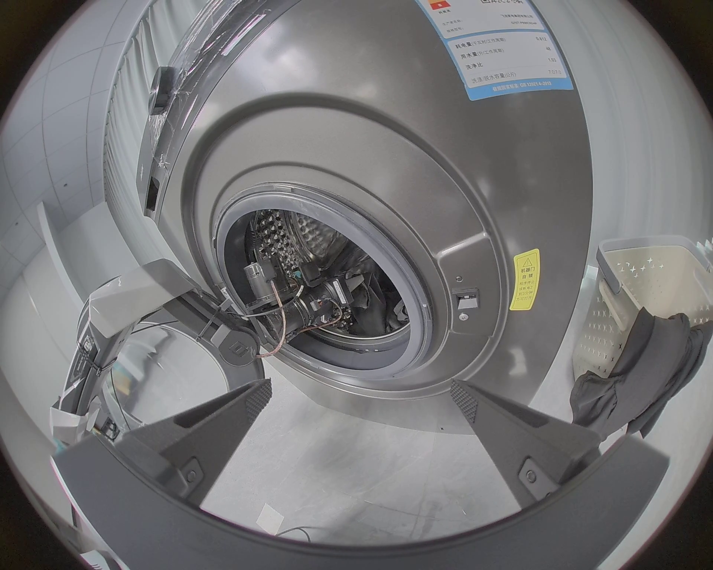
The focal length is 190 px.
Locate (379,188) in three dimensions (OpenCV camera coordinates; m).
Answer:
(0.016, -0.067, 0.125)

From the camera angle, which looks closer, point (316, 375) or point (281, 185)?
point (281, 185)

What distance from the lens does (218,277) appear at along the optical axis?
12.20 inches

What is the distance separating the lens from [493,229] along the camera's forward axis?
4.24 inches

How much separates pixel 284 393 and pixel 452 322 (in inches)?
32.83

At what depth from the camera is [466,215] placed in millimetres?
111

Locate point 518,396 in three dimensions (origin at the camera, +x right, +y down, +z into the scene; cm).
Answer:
(23.9, 16.5, 20.6)

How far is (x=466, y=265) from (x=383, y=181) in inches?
3.44

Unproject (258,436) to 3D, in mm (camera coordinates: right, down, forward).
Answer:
(-401, 618, 598)

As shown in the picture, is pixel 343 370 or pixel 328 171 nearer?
pixel 328 171

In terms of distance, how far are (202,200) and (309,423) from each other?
726mm

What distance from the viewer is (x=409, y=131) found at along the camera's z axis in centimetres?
9.1

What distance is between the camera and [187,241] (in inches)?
10.20

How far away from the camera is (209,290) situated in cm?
33.7

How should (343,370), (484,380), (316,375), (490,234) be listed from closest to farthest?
(490,234) → (484,380) → (343,370) → (316,375)

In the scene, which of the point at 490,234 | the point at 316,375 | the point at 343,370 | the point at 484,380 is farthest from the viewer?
the point at 316,375

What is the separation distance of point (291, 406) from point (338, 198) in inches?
32.21

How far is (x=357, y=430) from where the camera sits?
20.28 inches

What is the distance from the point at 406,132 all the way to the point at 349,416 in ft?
2.342

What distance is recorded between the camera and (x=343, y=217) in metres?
0.145

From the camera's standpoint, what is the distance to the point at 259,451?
1.775ft

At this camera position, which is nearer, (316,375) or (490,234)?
(490,234)

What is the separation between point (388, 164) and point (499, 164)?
2.66 inches
